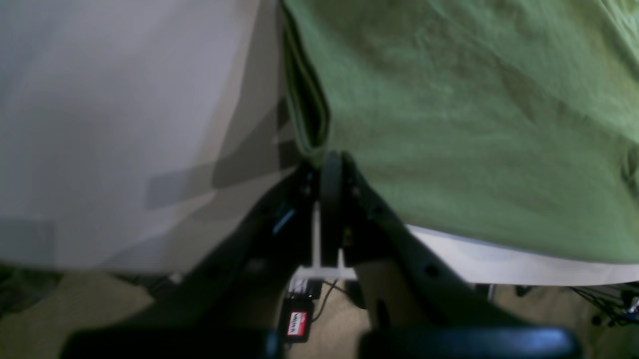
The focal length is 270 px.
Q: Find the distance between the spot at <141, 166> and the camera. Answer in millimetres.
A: 101 millimetres
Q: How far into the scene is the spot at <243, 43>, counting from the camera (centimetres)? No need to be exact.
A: 11 centimetres
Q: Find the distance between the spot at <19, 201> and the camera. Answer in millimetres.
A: 90 millimetres
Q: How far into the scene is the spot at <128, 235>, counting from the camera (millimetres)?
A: 102 millimetres
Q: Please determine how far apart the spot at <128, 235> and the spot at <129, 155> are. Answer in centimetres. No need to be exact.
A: 3 centimetres
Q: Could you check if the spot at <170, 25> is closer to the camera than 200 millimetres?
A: yes
